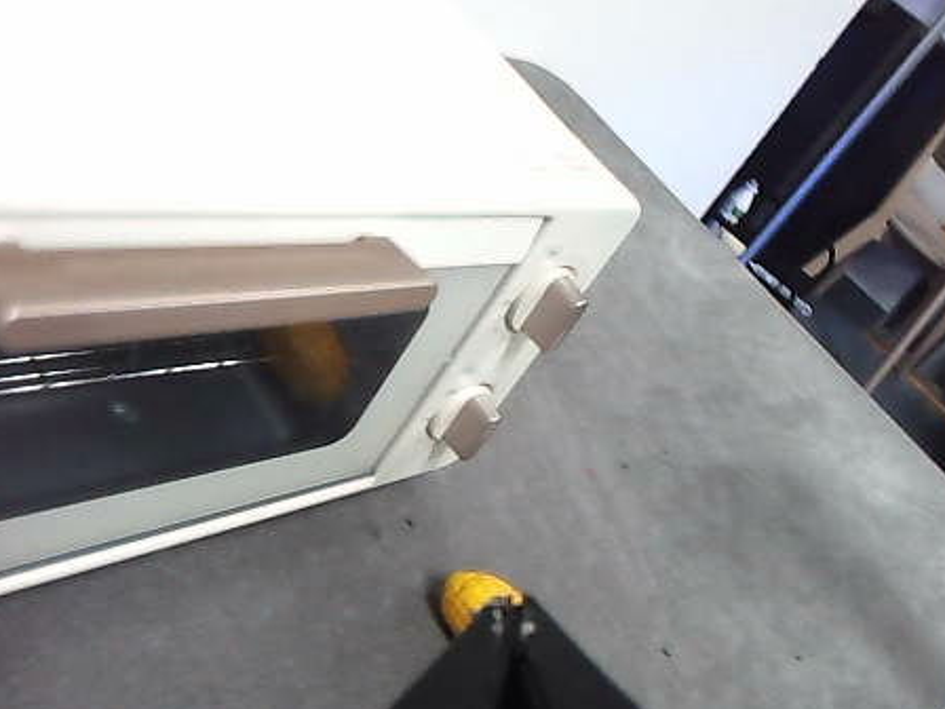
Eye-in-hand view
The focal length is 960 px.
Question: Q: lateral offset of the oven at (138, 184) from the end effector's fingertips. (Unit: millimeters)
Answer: left: 93

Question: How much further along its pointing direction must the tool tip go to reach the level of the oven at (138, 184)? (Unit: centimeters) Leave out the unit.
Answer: 13.9

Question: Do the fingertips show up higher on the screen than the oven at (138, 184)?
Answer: no

